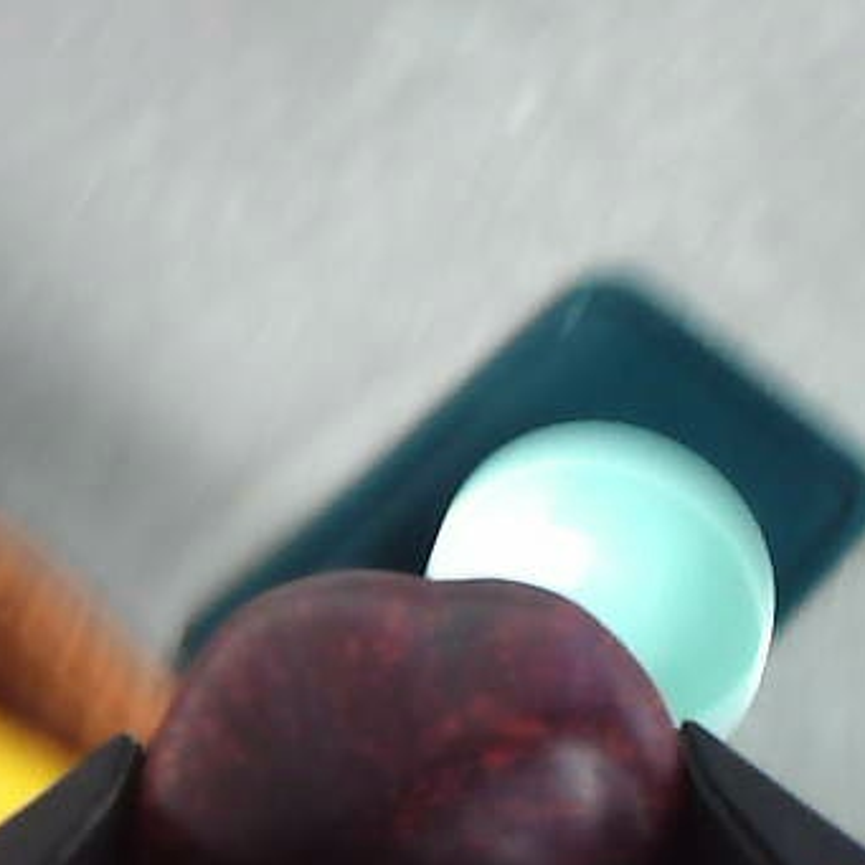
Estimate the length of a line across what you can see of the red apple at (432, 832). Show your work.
Physical span ≈ 4.9 cm
Opposite edges: (140, 832), (681, 832)
Span in pixels = 681 − 140 = 541 px
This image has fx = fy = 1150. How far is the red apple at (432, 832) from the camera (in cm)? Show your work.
Depth = focal length × physical span ÷ span in pixels = 1150 × 4.9 ÷ 541 = 10.4 cm
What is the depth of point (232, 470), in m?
0.47
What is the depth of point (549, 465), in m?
0.44
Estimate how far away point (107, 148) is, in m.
0.53
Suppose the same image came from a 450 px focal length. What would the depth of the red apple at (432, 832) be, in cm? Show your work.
Depth = focal length × physical span ÷ span in pixels = 450 × 4.9 ÷ 541 = 4.1 cm
